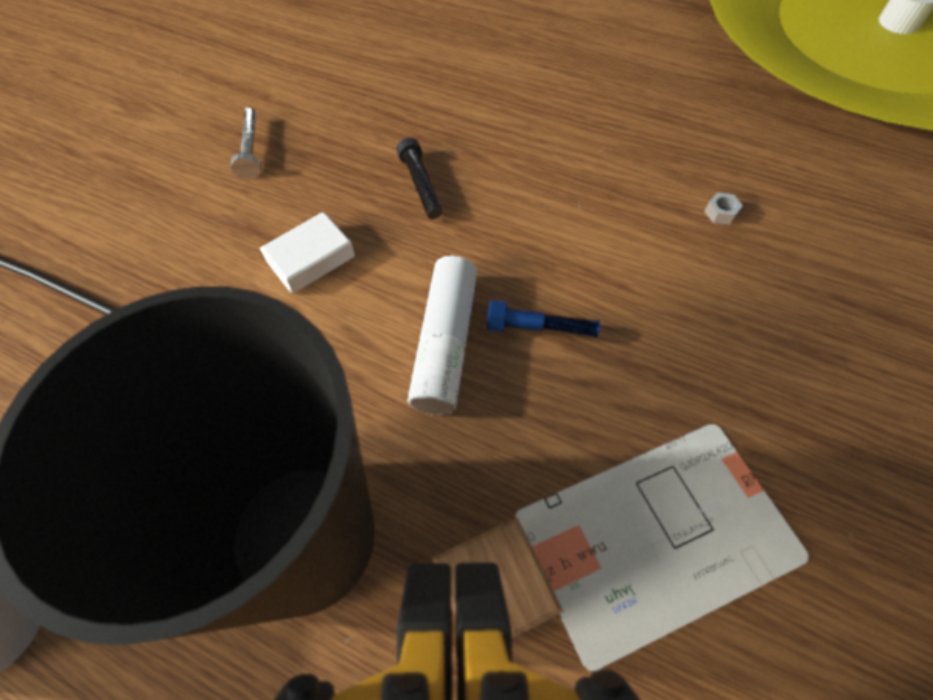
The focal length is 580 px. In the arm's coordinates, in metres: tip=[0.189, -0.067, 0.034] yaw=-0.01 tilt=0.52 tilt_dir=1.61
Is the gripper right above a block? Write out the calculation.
Block: pixel (515, 570)
Spot straight below the gripper: (460, 634)
Offset right in the image ≈ 0.018 m
Offset up in the image ≈ 0.015 m
Image right, in the arm's axes = (cos(yaw), sin(yaw)) = (cos(-0.01), sin(-0.01)) = (1.000, -0.010)
Image up, in the arm's axes = (-sin(yaw), cos(yaw)) = (0.010, 1.000)
Move = offset right × image right + offset up × image up = 0.018 × (1.000, -0.010) + 0.015 × (0.010, 1.000) = (0.018, 0.015) m
Target = tip + move = (0.189, -0.067) + (0.018, 0.015) = (0.207, -0.052) m
Length of the move = √(0.018² + 0.015²) = 0.023 m
Lined up (within 0.02 m)? 0.023 ≥ 0.02, so no
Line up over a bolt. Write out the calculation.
Bolt: pixel (538, 321)
Spot straight below the gripper: (460, 634)
Offset right in the image ≈ 0.036 m
Offset up in the image ≈ 0.112 m
Image right, in the arm's axes = (cos(yaw), sin(yaw)) = (cos(-0.01), sin(-0.01)) = (1.000, -0.010)
Image up, in the arm's axes = (-sin(yaw), cos(yaw)) = (0.010, 1.000)
Move = offset right × image right + offset up × image up = 0.036 × (1.000, -0.010) + 0.112 × (0.010, 1.000) = (0.037, 0.112) m
Target = tip + move = (0.189, -0.067) + (0.037, 0.112) = (0.226, 0.045) m
Length of the move = √(0.037² + 0.112²) = 0.118 m
Lined up already (within 0.02 m)? 0.118 ≥ 0.02, so no
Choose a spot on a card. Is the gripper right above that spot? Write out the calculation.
Card: pixel (658, 543)
Spot straight below the gripper: (460, 634)
Offset right in the image ≈ 0.070 m
Offset up in the image ≈ 0.027 m
Image right, in the arm's axes = (cos(yaw), sin(yaw)) = (cos(-0.01), sin(-0.01)) = (1.000, -0.010)
Image up, in the arm's axes = (-sin(yaw), cos(yaw)) = (0.010, 1.000)
Move = offset right × image right + offset up × image up = 0.070 × (1.000, -0.010) + 0.027 × (0.010, 1.000) = (0.070, 0.026) m
Target = tip + move = (0.189, -0.067) + (0.070, 0.026) = (0.259, -0.041) m
Length of the move = √(0.070² + 0.026²) = 0.075 m
Lined up (within 0.02 m)? 0.075 ≥ 0.02, so no
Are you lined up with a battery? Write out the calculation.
Battery: pixel (443, 338)
Spot straight below the gripper: (460, 634)
Offset right in the image ≈ -0.003 m
Offset up in the image ≈ 0.101 m
Image right, in the arm's axes = (cos(yaw), sin(yaw)) = (cos(-0.01), sin(-0.01)) = (1.000, -0.010)
Image up, in the arm's axes = (-sin(yaw), cos(yaw)) = (0.010, 1.000)
Move = offset right × image right + offset up × image up = -0.003 × (1.000, -0.010) + 0.101 × (0.010, 1.000) = (-0.002, 0.101) m
Target = tip + move = (0.189, -0.067) + (-0.002, 0.101) = (0.187, 0.034) m
Length of the move = √((-0.002)² + 0.101²) = 0.101 m
Lined up (within 0.02 m)? 0.101 ≥ 0.02, so no
